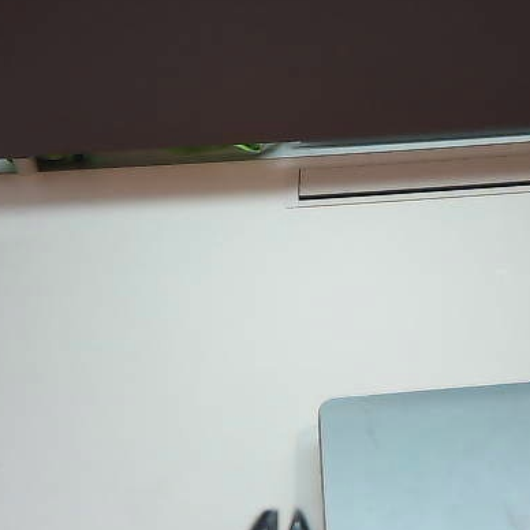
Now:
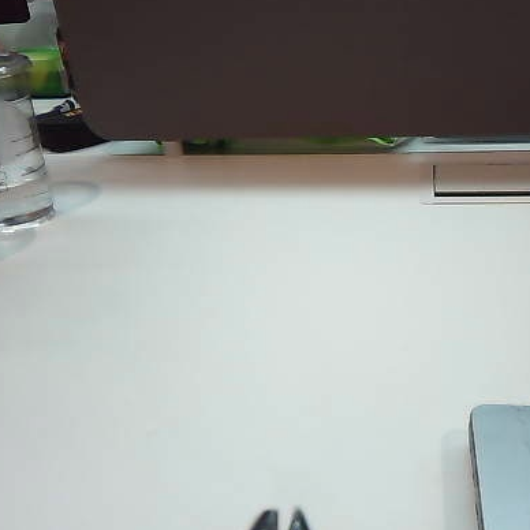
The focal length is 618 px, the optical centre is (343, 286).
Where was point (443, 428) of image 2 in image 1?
[297, 425]
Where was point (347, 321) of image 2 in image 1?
[208, 331]
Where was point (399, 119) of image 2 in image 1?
[261, 126]
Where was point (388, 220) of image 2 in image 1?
[252, 227]
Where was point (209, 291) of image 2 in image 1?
[63, 313]
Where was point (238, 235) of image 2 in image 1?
[96, 252]
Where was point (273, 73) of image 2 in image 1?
[128, 83]
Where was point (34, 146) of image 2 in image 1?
out of view
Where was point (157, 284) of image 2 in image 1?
[6, 310]
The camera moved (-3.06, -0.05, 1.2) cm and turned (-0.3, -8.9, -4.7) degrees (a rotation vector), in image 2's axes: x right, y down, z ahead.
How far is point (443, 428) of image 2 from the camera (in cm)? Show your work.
In image 1: (297, 425)
Lens distortion: small
Corrected for the turn = (297, 425) rotated by (0.3, 8.9, 4.7) degrees = (382, 421)
Shift in x = 382 - 443 = -61 px
Pixels from centre = 382 - 343 = 39 px
Depth = (focal length × move right - pixels from centre × move ahead) / shift = (618 × (-3.06) - 39 × 1.2) / (-61) = (-1891.08 - 46.8) / (-61) = -1937.88 / (-61) = 31.8 cm
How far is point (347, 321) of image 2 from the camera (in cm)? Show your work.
In image 1: (208, 331)
Lens distortion: small
Corrected for the turn = (208, 331) rotated by (0.3, 8.9, 4.7) degrees = (303, 320)
Shift in x = 303 - 347 = -44 px
Pixels from centre = 303 - 343 = -40 px
Depth = (focal length × move right - pixels from centre × move ahead) / shift = (618 × (-3.06) - (-40) × 1.2) / (-44) = (-1891.08 - (-48)) / (-44) = -1843.08 / (-44) = 41.9 cm
